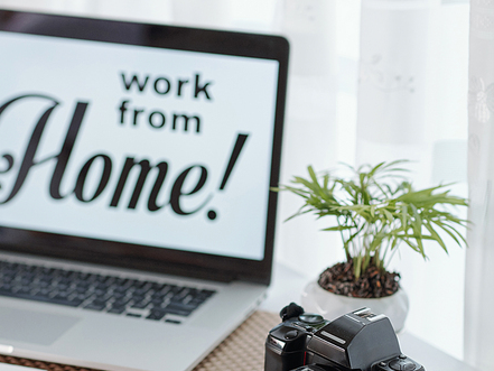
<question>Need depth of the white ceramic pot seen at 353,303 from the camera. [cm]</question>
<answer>123.0 cm</answer>
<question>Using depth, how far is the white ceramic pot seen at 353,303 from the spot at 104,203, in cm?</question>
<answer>38.0 cm</answer>
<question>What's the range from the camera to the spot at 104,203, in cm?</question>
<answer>149.1 cm</answer>
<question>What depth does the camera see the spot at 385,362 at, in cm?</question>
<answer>107.2 cm</answer>
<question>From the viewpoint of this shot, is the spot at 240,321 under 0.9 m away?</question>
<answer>nope</answer>
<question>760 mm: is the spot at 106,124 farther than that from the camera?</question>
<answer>yep</answer>
